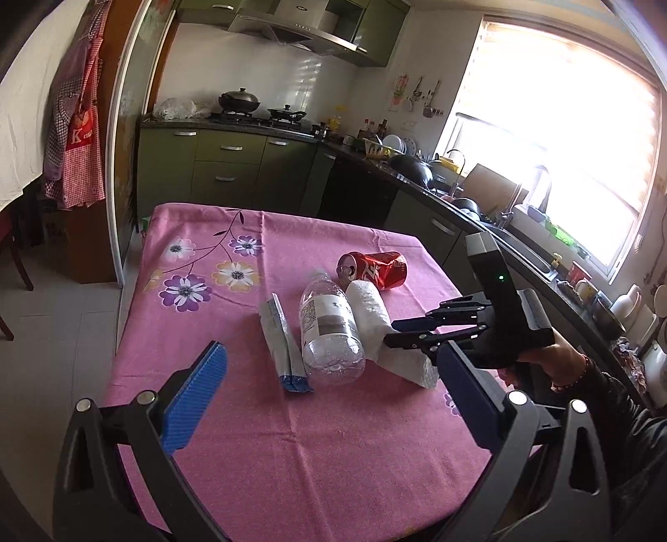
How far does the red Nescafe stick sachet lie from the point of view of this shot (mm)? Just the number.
not in this picture

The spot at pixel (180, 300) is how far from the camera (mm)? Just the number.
279

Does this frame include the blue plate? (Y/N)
N

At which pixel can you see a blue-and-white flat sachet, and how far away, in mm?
(282, 346), 256 millimeters

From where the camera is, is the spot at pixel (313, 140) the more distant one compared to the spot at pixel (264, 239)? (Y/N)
Y

